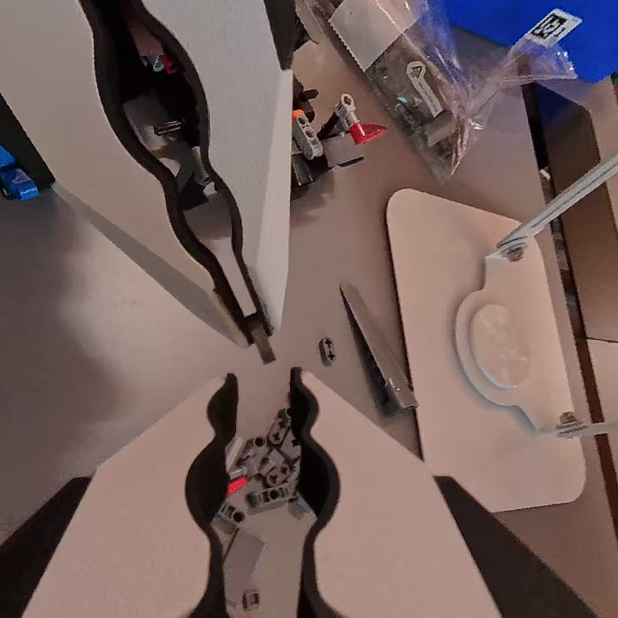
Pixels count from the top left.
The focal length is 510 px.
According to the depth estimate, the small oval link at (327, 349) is 29.9 centimetres from the camera.
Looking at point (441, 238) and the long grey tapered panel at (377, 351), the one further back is point (441, 238).
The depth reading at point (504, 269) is 42.2 centimetres.
